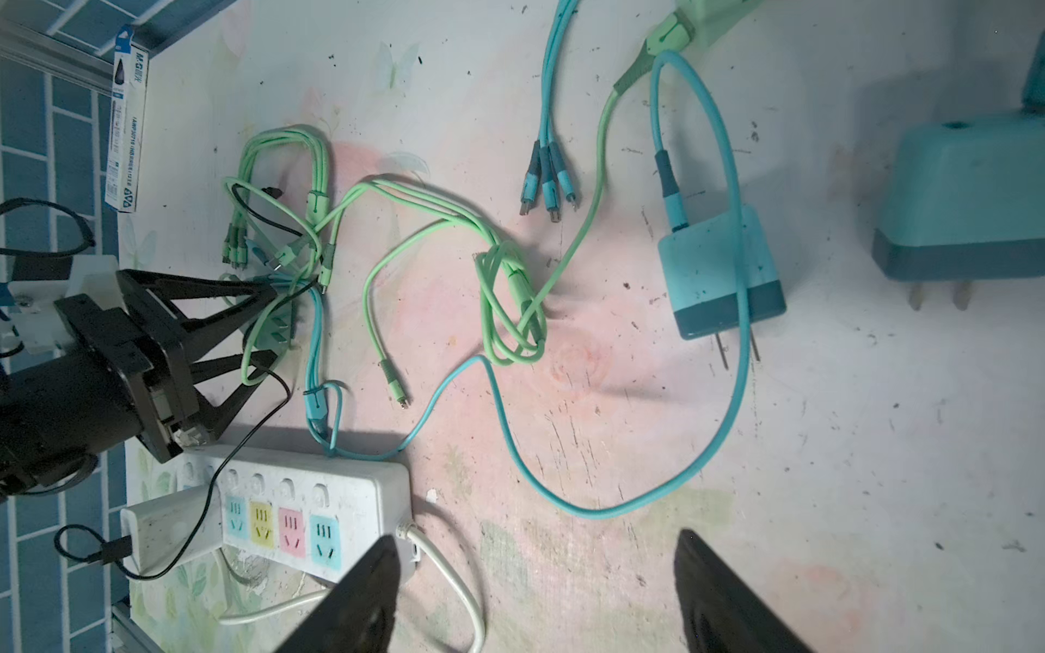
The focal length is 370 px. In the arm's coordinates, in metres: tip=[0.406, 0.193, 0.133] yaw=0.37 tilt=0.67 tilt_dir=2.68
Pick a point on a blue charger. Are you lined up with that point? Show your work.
Blue charger: pixel (719, 270)
Where the gripper would land if it went straight down: (631, 442)
Gap right in the picture ~ 0.044 m
Gap up in the picture ~ 0.078 m
Picture right, in the arm's axes = (cos(yaw), sin(yaw)) = (cos(0.37), sin(0.37)) = (0.932, 0.362)
Picture up, in the arm's axes = (-sin(yaw), cos(yaw)) = (-0.362, 0.932)
Move = gap right * picture right + gap up * picture up = 0.044 * (0.932, 0.362) + 0.078 * (-0.362, 0.932) = (0.013, 0.089) m
Target = tip + move = (0.406, 0.193) + (0.013, 0.089) = (0.419, 0.282) m
Length of the move = sqrt(0.013**2 + 0.089**2) = 0.090 m
Lined up (within 0.02 m)? 0.090 >= 0.02, so no
